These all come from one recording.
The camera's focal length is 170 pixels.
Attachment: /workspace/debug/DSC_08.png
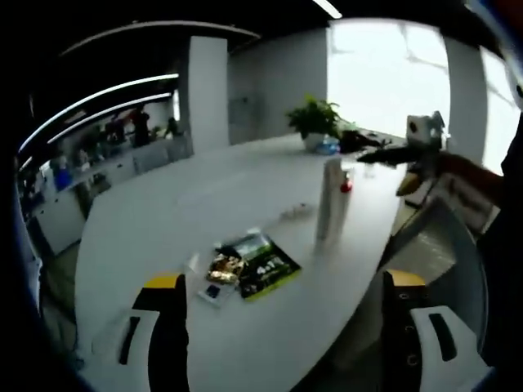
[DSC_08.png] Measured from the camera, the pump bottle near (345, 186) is thirty-one centimetres away.
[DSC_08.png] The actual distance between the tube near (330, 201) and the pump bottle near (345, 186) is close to six centimetres.
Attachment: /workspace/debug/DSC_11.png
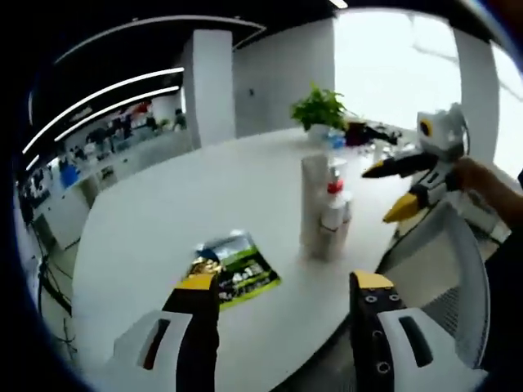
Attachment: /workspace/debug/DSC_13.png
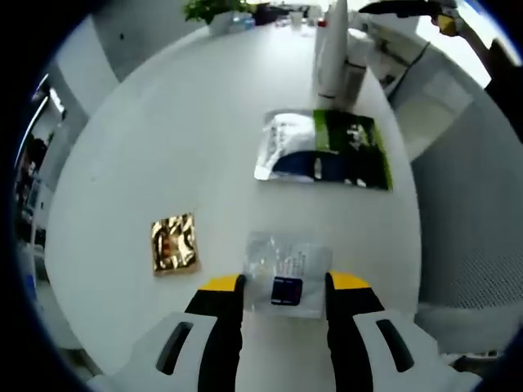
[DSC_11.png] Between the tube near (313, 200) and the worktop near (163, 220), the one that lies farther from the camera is the worktop.
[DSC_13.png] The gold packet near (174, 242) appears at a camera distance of sixteen centimetres.
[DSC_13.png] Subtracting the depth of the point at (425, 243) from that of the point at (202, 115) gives eight centimetres.
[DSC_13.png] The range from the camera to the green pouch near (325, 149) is nineteen centimetres.
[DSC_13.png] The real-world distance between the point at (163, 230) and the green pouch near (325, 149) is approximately twenty-one centimetres.
